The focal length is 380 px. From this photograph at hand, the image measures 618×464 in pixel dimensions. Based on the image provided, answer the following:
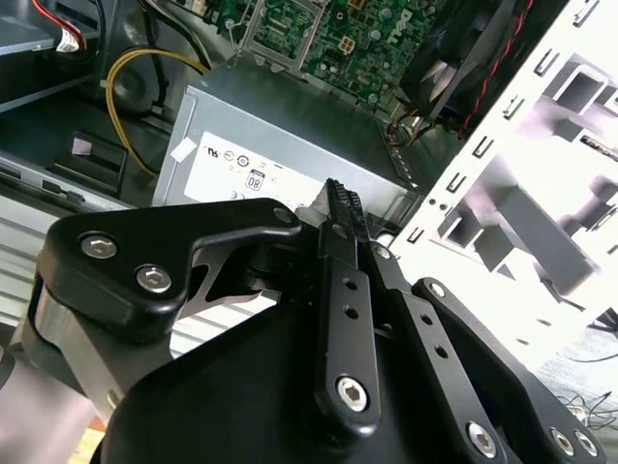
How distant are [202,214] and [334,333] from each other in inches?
1.86

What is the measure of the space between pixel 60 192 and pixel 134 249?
0.179 m

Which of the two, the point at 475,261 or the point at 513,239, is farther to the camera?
the point at 475,261

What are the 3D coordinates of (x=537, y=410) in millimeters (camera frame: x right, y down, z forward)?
(48, 38, 81)

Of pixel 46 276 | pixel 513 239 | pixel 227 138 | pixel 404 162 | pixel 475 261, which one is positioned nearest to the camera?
pixel 46 276

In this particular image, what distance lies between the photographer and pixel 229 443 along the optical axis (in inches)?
2.18

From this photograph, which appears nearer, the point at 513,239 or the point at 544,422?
the point at 544,422

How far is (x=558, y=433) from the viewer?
7.7 centimetres

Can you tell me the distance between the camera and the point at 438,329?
0.298 feet

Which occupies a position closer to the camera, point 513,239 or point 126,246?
point 126,246

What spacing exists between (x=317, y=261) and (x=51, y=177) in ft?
0.617

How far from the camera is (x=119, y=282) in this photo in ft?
0.228

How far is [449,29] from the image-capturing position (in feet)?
0.731

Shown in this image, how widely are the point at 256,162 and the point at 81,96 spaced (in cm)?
22.3

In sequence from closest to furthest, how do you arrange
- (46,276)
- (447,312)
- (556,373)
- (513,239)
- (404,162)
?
1. (46,276)
2. (447,312)
3. (404,162)
4. (513,239)
5. (556,373)

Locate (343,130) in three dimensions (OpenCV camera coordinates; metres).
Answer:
(0.023, -0.069, 0.261)

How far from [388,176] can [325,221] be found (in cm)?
10.9

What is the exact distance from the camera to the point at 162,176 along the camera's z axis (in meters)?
0.222

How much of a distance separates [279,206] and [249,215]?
0.54 inches

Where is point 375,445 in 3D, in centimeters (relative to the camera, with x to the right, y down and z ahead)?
(1.1, 3.6, 6.4)

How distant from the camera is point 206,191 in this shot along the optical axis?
0.226 m

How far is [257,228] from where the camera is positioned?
4.08 inches

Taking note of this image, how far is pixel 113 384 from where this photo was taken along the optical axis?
6.5 cm
